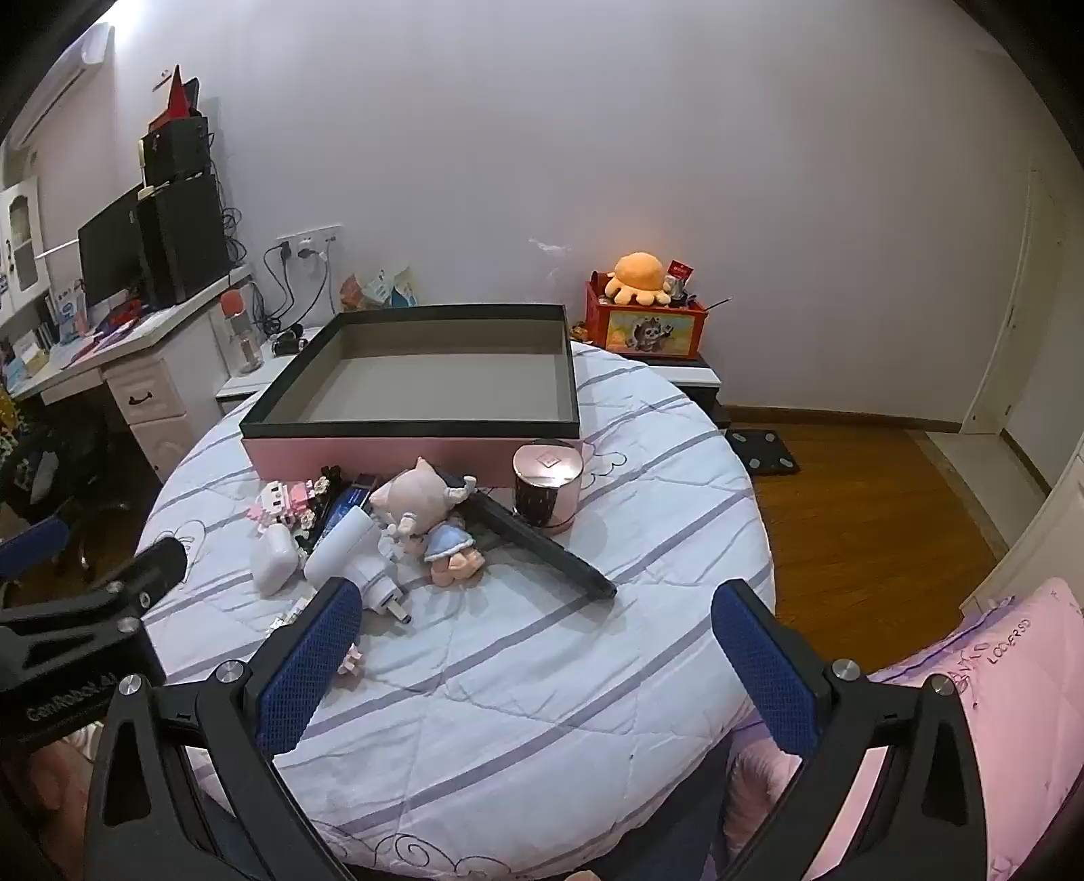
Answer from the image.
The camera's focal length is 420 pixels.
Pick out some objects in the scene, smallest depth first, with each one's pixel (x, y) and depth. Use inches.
1. white handheld device: [349, 551]; 8.7 in
2. pink plush doll: [416, 506]; 9.7 in
3. rose gold cup: [548, 480]; 10.2 in
4. black bar: [479, 507]; 10.3 in
5. pink storage box: [459, 388]; 16.6 in
6. orange octopus plush: [639, 276]; 41.2 in
7. red toy box: [634, 329]; 43.7 in
8. black bathroom scale: [762, 452]; 57.3 in

